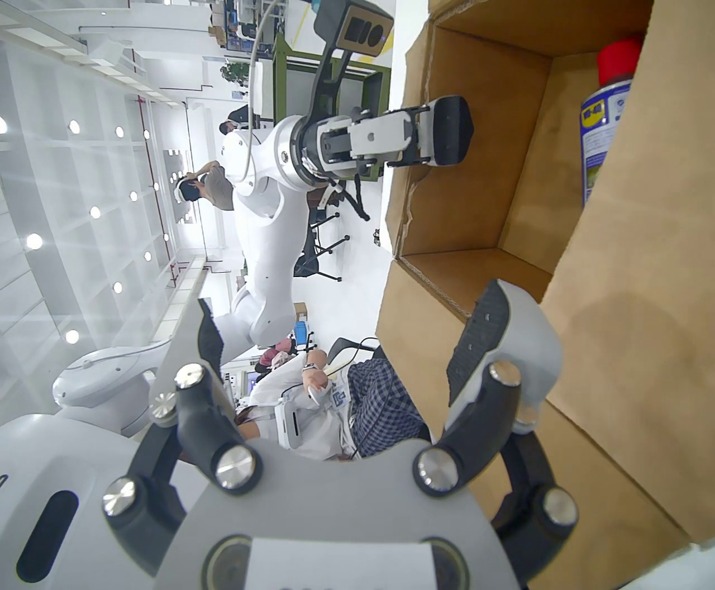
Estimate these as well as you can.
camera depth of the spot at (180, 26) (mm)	3941
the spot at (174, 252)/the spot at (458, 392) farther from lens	spot at (174, 252)
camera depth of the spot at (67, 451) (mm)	223
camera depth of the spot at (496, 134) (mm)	283
